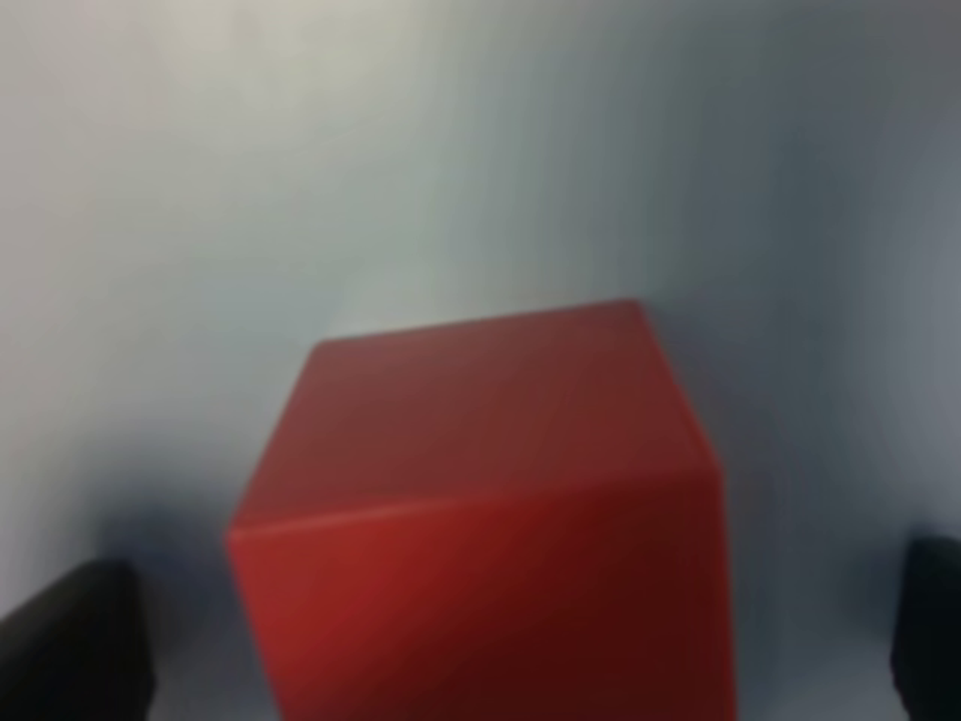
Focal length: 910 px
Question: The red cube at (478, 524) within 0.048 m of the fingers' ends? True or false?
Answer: true

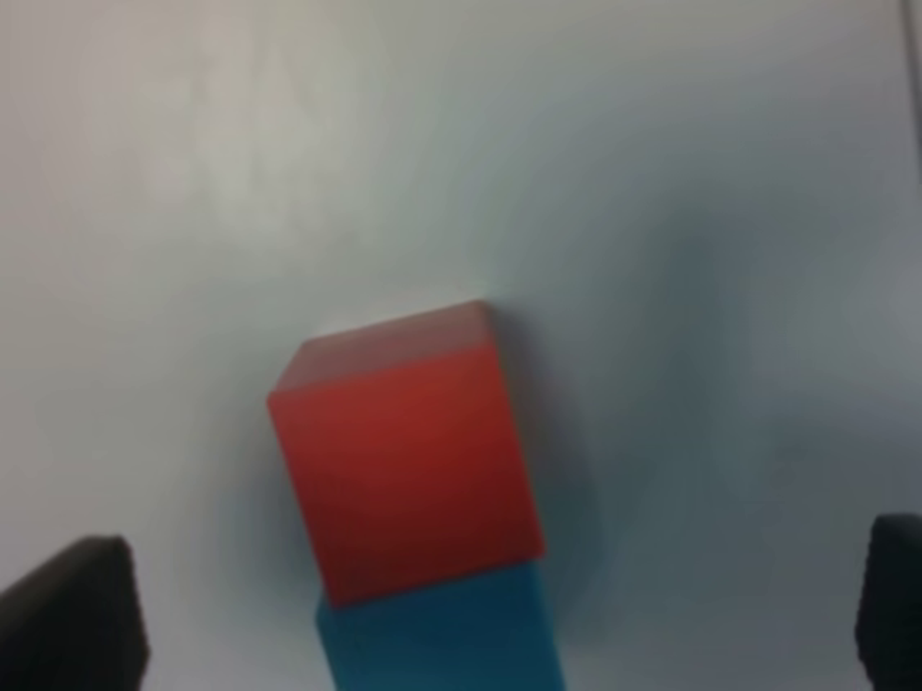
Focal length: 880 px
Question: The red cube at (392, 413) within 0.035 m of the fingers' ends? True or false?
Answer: false

